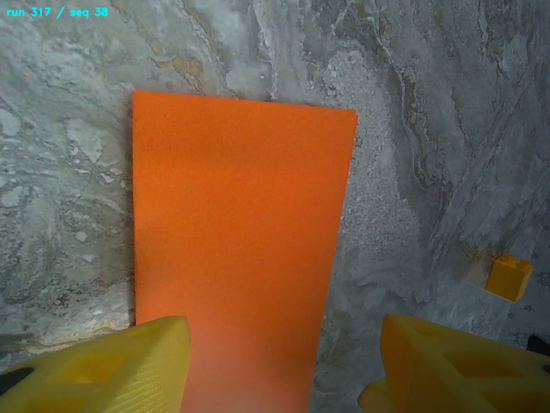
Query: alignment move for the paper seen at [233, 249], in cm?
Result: Left by 1.8 centimeters, up by 0.5 centimeters.
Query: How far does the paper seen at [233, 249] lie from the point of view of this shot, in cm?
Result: Approx. 12.2 centimeters.
